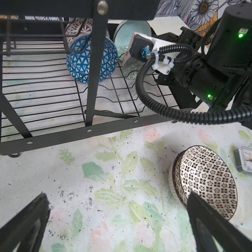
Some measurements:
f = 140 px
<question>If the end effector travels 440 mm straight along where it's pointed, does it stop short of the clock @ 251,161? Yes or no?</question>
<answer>no</answer>
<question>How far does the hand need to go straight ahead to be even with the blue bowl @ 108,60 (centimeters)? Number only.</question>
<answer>29.0</answer>
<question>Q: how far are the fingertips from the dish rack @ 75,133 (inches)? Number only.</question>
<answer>7.2</answer>
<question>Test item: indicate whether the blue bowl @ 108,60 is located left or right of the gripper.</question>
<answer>left</answer>
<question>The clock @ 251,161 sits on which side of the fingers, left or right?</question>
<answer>right</answer>
